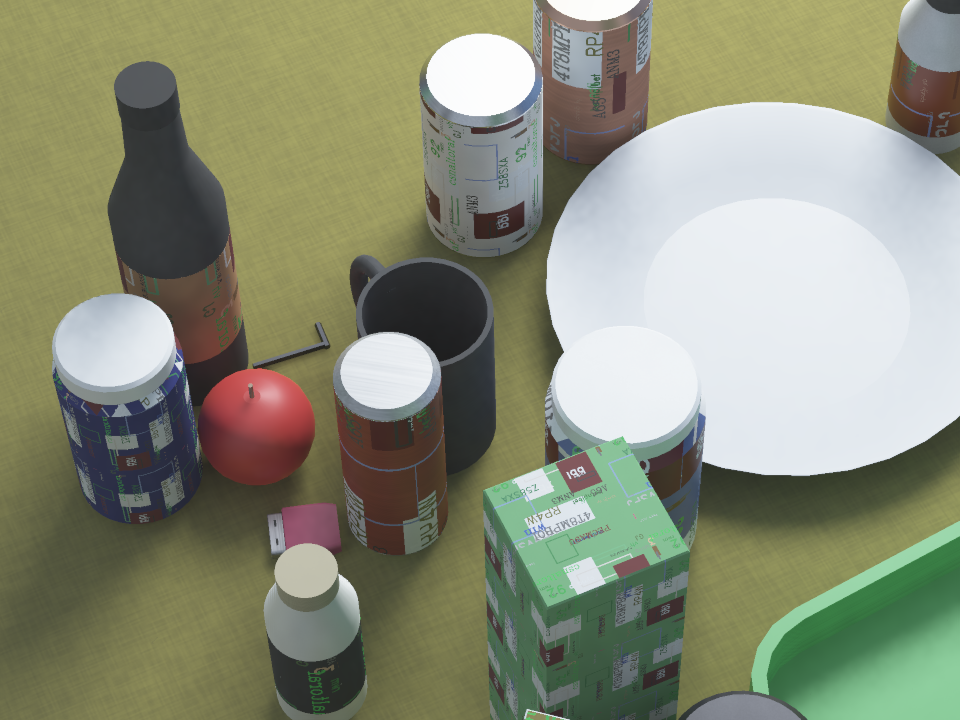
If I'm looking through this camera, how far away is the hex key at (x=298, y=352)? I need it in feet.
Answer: 5.0 ft
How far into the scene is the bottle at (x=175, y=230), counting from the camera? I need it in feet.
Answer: 4.6 ft
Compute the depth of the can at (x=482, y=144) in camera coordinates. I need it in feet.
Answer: 4.8 ft
